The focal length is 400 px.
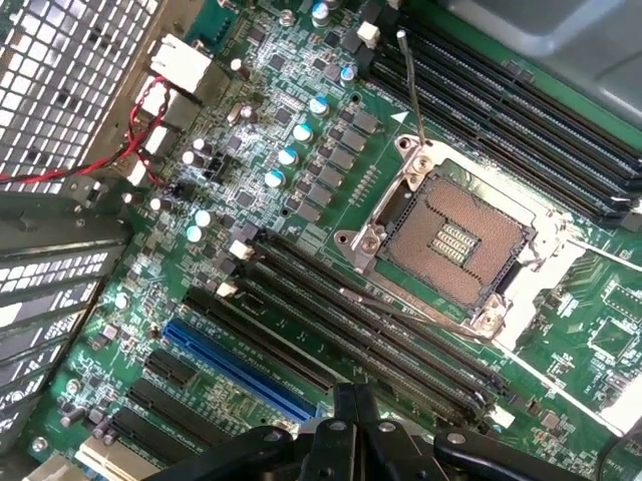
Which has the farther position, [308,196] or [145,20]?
[308,196]

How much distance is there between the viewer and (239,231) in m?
0.200

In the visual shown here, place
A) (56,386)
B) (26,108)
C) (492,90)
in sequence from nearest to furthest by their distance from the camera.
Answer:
(26,108), (492,90), (56,386)

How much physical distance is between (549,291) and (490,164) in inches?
2.69

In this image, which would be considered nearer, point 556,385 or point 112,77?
point 112,77

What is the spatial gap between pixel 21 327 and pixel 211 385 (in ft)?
0.306

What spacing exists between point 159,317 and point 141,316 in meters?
0.011

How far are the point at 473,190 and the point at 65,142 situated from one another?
0.603 ft

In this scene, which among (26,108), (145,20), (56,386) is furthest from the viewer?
(56,386)

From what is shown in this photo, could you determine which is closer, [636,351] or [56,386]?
[636,351]

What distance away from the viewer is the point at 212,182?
0.673 ft

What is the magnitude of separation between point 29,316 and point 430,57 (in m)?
0.219

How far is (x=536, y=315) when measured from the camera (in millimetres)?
197

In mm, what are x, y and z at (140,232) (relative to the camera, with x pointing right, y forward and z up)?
(-96, 211, 7)

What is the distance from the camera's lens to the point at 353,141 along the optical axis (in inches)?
7.52

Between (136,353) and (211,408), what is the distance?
0.051 metres

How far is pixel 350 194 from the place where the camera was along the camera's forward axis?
0.200 m

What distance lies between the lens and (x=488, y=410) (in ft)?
0.626

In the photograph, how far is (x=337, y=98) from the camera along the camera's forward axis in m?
0.196

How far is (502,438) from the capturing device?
20.3 centimetres

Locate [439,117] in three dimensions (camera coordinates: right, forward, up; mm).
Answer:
(57, 188, 61)

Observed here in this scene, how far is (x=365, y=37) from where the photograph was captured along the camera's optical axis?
17.4cm

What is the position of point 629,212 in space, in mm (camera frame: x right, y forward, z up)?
(137, 172, 14)
